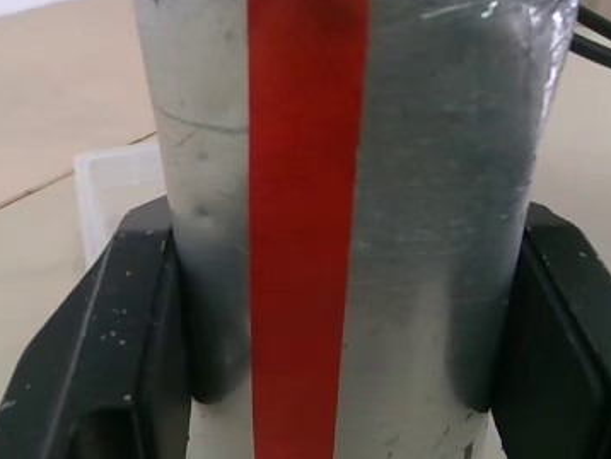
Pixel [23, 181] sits 355 millimetres from the camera.
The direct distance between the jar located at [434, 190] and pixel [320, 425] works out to 31 millimetres.
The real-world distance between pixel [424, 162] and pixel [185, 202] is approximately 25 millimetres.
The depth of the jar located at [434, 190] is 63 millimetres.
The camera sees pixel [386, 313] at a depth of 69 millimetres.
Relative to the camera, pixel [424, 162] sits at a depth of 61 millimetres.
